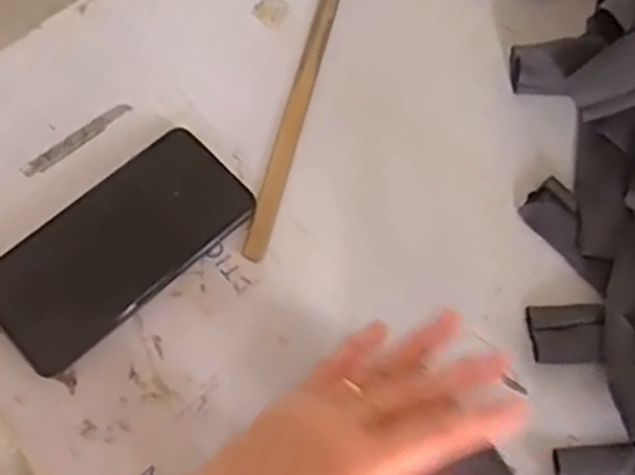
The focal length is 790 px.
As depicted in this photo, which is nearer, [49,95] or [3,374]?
[3,374]

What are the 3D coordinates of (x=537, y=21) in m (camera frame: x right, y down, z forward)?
(0.155, -0.152, 0.563)

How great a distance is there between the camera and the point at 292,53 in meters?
0.543

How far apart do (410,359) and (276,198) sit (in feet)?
0.557

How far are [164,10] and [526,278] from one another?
0.303m

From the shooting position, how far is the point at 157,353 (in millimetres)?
465

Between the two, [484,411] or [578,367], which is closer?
[484,411]

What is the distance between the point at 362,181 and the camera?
521mm

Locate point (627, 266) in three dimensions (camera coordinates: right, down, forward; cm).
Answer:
(18.3, 1.7, 47.8)

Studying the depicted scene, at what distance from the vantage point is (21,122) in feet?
1.655

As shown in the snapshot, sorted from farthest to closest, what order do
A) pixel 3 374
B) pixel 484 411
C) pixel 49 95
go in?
pixel 49 95 → pixel 3 374 → pixel 484 411

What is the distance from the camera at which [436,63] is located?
0.548m

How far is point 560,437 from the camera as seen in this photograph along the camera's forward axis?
0.462 metres

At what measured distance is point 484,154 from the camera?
0.526m

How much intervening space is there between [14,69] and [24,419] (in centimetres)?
23.1

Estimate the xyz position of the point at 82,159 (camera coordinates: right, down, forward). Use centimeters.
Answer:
(-15.3, -5.1, 50.4)

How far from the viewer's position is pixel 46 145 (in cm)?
50.4

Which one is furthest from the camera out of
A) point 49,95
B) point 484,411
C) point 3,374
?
point 49,95

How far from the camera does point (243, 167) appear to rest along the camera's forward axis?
0.511 m

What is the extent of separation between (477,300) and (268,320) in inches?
5.15

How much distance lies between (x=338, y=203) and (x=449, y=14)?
0.544ft

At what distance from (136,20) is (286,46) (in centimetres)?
10.6
